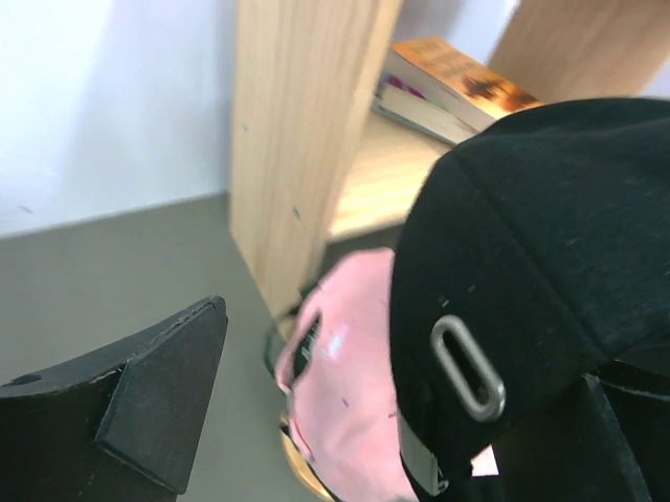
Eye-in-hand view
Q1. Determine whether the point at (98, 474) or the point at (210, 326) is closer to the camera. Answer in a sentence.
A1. The point at (98, 474) and the point at (210, 326) differ in depth, and the closer of them is the point at (98, 474).

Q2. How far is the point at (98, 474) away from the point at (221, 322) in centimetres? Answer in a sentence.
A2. Between the point at (98, 474) and the point at (221, 322), the distance is 7.2 centimetres.

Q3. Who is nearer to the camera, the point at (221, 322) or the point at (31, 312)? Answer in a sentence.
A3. For the point at (221, 322) versus the point at (31, 312), closer to the camera is the point at (221, 322).

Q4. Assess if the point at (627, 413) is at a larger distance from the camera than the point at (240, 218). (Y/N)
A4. N

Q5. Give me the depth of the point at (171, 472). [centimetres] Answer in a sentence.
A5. In camera coordinates, the point at (171, 472) has a depth of 10.3 centimetres.

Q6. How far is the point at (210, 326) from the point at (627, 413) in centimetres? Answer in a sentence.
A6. The estimated distance from the point at (627, 413) to the point at (210, 326) is 11.2 centimetres.

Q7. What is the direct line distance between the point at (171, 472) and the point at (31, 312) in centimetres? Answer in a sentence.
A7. The Euclidean distance from the point at (171, 472) to the point at (31, 312) measures 48.3 centimetres.

